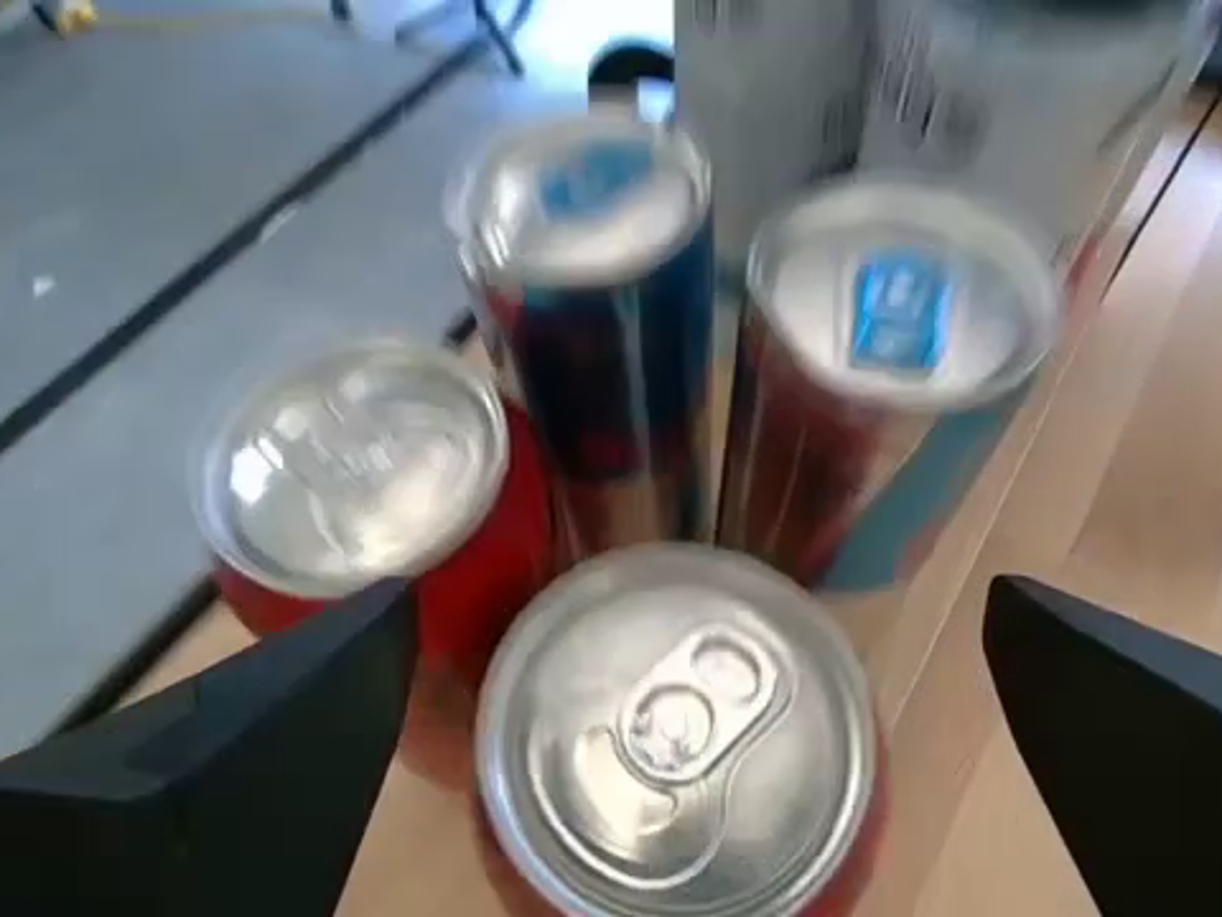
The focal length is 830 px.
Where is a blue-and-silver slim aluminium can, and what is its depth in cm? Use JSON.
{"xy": [584, 194], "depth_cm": 16.2}
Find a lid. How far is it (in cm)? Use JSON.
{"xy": [678, 750], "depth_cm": 11.2}
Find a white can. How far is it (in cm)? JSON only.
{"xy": [1024, 105], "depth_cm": 16.0}
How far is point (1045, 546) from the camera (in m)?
0.302
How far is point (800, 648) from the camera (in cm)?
11.8
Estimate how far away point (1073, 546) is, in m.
0.302
